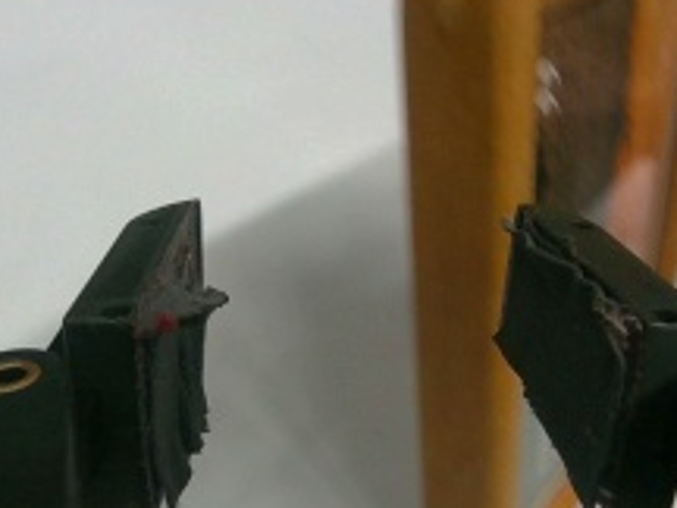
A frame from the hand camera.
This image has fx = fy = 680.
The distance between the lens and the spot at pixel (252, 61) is 35.1 cm.
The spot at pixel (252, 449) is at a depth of 21.3 cm.
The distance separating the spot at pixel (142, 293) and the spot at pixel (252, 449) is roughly 14.8 cm.
